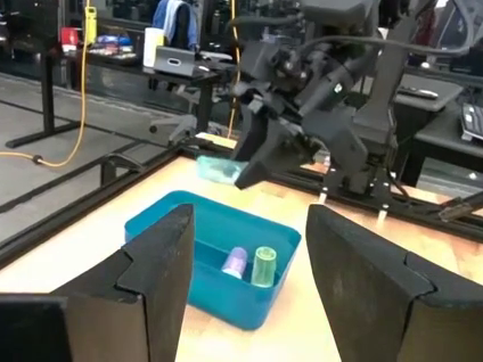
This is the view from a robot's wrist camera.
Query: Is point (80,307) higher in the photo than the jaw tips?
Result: No.
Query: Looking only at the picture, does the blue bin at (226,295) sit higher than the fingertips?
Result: No.
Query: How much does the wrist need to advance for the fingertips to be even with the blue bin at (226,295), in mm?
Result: I'd say 218 millimeters.
